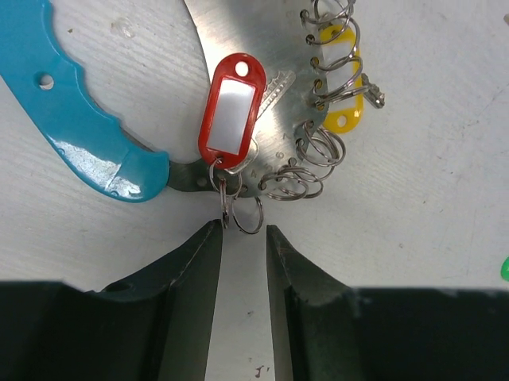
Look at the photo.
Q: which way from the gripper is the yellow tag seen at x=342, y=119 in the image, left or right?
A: right
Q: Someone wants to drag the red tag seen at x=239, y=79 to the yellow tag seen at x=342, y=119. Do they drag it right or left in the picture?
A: right
